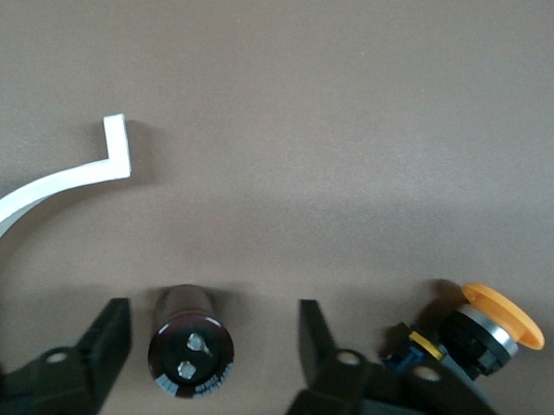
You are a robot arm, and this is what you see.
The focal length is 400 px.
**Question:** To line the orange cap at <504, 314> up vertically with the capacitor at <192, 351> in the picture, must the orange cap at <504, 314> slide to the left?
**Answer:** yes

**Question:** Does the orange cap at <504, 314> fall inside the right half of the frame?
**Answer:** yes

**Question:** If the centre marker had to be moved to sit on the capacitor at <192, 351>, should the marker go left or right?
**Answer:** left

